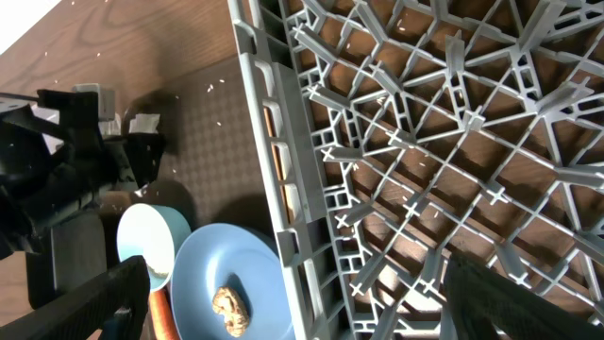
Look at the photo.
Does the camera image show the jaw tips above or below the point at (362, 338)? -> above
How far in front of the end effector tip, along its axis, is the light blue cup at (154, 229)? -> 285 mm
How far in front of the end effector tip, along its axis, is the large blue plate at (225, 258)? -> 240 mm
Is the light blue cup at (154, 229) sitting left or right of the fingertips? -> left
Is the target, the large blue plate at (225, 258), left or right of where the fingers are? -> left
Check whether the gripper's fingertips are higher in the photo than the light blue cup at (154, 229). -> no
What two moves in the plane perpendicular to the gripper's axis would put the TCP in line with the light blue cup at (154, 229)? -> left: 208 mm / down: 189 mm
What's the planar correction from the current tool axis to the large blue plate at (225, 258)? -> left: 98 mm / down: 199 mm
